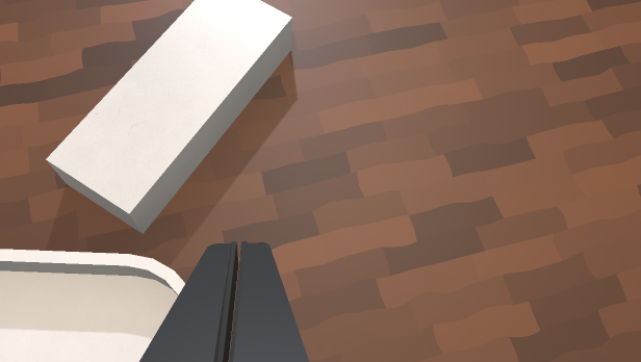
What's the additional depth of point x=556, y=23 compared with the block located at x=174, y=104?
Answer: 6.0 cm.
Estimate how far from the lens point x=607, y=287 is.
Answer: 23.5 cm.
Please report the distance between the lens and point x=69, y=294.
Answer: 21.6 cm.
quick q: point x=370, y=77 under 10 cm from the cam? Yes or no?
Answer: No.
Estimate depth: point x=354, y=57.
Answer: 27.5 cm.
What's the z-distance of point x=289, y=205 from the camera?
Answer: 24.1 cm.
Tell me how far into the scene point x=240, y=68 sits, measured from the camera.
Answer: 24.1 cm.
